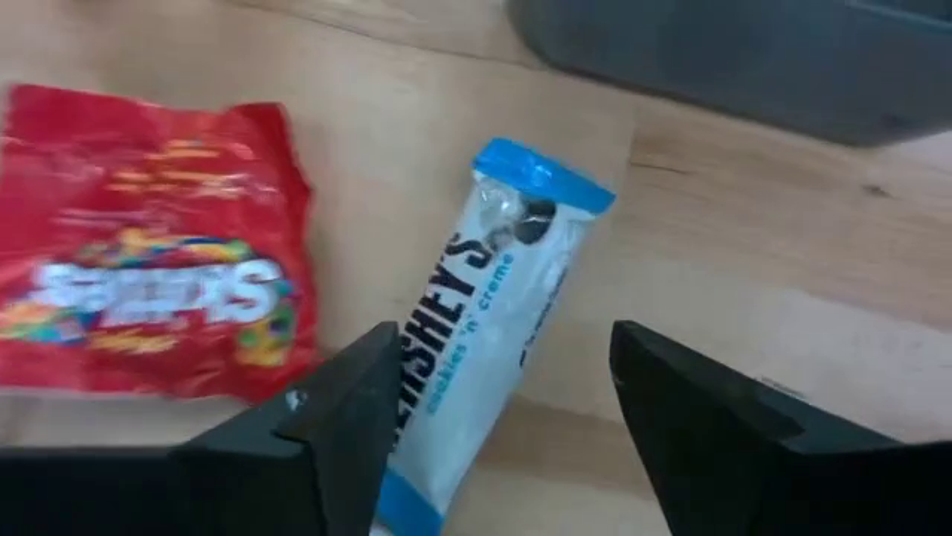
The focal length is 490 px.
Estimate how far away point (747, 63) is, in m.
0.103
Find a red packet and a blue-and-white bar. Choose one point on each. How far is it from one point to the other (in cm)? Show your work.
Red packet: at (142, 283), depth: about 11.3 cm
Blue-and-white bar: at (499, 319), depth: about 10.5 cm
Difference in the image plane: about 8.4 cm
Depth difference = 11.3 - 10.5 = 0.8 cm
Total distance = sqrt(difference in the image plane^2 + depth difference^2) = sqrt(8.4^2 + 0.8^2) = 8.4 cm
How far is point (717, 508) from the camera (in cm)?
7.0
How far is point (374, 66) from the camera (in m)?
0.128
